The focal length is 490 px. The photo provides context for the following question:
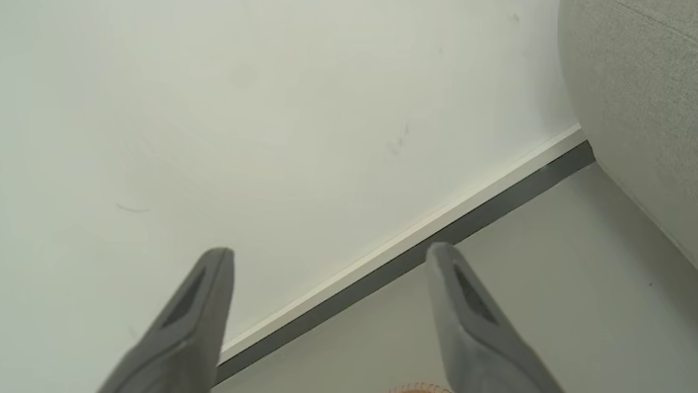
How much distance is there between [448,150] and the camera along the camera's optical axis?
645 millimetres

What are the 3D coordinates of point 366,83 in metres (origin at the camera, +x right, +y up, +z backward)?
(0.020, 0.132, -0.588)

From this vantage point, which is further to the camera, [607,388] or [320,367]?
[320,367]

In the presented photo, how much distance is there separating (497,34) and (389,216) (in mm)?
270

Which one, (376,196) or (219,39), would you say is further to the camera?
(376,196)

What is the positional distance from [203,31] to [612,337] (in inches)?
21.78

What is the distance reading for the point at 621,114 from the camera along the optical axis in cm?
37.3

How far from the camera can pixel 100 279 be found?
710 millimetres

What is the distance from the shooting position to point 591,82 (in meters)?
0.41

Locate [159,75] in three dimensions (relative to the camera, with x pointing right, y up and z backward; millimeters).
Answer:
(-216, 136, -564)

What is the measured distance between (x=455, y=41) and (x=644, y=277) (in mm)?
339

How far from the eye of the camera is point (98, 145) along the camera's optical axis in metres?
0.60

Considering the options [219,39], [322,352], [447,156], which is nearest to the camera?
[219,39]

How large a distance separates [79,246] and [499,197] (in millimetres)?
603

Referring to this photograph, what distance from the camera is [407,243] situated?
71.4 cm

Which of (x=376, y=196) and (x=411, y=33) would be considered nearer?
(x=411, y=33)

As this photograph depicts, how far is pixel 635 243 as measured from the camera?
55.6 centimetres

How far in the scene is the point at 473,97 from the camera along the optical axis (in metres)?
0.61

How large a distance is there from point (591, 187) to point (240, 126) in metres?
0.47

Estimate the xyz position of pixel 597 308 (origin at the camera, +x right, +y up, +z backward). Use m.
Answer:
(0.283, -0.127, -0.535)

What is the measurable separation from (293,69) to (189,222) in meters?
0.26

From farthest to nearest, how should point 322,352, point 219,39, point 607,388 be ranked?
1. point 322,352
2. point 219,39
3. point 607,388

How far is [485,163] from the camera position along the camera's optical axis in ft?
2.17
